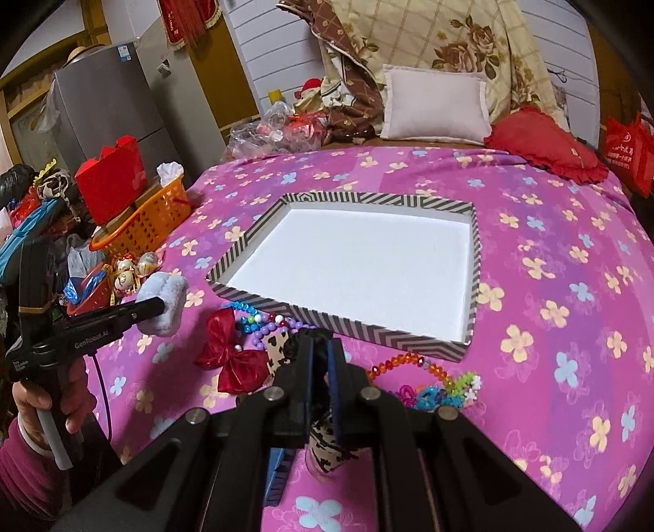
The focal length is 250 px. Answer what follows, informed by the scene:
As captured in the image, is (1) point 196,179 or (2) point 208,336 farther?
(1) point 196,179

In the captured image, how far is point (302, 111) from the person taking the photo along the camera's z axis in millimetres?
897

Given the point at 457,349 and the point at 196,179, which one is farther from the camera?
the point at 196,179

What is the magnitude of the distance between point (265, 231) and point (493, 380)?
38.7 centimetres

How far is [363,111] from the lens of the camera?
2.436 feet

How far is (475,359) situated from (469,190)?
0.330 meters

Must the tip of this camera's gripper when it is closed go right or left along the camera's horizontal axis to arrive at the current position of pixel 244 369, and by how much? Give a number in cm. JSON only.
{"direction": "left", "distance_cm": 7.3}

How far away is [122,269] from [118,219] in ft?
0.392

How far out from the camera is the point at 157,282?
0.777 ft

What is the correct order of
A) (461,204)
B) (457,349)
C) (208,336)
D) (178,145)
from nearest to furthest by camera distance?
(457,349) → (208,336) → (461,204) → (178,145)

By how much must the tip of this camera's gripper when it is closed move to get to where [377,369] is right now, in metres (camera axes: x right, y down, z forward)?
(0.054, 0.044, 0.081)

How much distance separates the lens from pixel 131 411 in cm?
23.6

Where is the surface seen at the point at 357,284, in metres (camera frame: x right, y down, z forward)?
(0.050, 0.005, 0.293)

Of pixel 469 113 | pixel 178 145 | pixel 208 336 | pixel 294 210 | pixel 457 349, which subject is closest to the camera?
pixel 457 349

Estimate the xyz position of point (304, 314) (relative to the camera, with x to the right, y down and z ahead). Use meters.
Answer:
(-0.011, 0.034, 0.250)

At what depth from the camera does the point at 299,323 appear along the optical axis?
0.267 metres

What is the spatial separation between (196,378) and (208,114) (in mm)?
1595

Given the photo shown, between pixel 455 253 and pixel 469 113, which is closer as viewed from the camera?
pixel 455 253

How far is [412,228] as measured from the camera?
13.26 inches

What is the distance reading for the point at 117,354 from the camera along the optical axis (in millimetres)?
321

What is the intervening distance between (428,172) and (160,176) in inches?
26.60

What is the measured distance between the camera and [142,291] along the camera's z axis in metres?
0.227

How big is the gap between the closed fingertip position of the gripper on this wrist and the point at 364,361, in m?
0.115

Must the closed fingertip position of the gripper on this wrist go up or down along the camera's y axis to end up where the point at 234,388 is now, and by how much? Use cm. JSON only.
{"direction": "down", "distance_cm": 7.0}

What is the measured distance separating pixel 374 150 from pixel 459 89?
1.657 ft

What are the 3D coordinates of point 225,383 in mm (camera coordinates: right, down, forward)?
(-89, 103, 222)

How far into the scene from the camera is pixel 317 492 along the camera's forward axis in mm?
148
